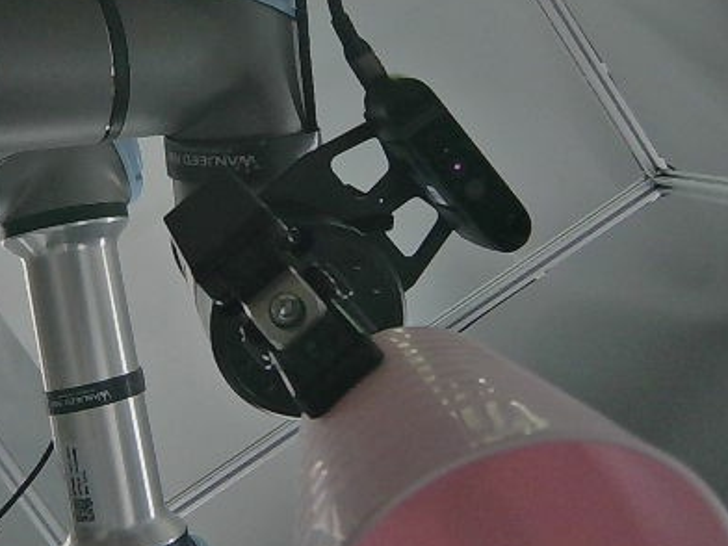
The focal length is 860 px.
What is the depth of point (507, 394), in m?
0.152
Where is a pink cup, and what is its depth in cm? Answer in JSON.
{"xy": [444, 513], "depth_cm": 17.2}
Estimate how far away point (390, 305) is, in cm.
35.4
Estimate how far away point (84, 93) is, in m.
0.401
